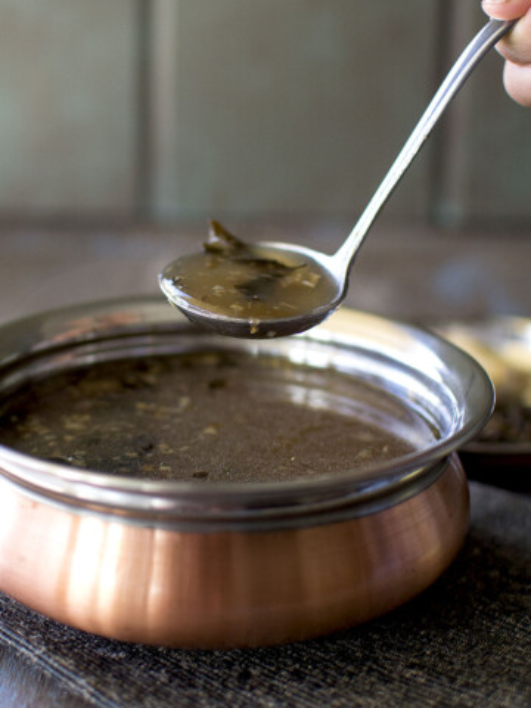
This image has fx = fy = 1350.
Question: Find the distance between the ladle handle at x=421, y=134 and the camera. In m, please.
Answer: About 0.478 metres.

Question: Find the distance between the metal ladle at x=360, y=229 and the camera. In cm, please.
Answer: About 49.7 centimetres.

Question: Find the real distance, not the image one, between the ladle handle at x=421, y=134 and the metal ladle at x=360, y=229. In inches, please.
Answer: About 1.7 inches.

